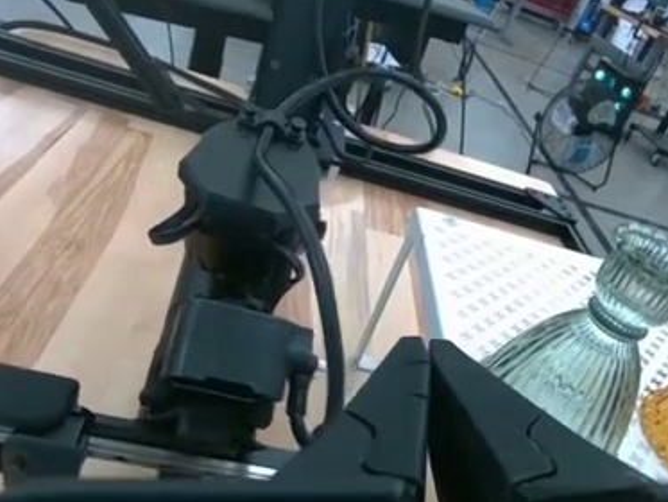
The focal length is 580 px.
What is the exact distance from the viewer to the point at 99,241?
469mm

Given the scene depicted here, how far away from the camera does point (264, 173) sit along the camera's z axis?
0.825 feet

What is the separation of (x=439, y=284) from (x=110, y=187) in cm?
34.8

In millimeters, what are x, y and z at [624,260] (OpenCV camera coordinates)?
(99, 3, 192)

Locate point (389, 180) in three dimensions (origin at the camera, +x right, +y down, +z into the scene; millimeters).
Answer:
(68, -85, 706)

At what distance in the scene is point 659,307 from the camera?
191 mm

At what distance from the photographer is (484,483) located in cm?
6.5

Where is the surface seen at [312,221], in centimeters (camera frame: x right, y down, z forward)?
(-0.9, -1.3, 25.7)

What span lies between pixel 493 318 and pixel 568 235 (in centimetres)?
48.4

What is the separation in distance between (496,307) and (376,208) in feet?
1.18

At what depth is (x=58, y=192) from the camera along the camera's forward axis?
0.50 meters

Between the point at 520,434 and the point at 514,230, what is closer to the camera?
the point at 520,434

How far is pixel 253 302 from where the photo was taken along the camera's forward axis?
0.27 meters

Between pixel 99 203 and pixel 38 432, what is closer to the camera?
pixel 38 432

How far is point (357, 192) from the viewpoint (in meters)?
0.67

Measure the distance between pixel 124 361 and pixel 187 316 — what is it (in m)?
0.18

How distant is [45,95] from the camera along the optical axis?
632 mm

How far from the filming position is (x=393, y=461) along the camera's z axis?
2.42 inches

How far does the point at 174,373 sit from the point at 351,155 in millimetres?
532

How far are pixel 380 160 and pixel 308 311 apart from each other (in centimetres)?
31.2

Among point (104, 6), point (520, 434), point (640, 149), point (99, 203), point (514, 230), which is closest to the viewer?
point (520, 434)

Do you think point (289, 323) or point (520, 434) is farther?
point (289, 323)

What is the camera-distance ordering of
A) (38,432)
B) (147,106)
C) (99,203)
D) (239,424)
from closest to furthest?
(38,432), (239,424), (99,203), (147,106)
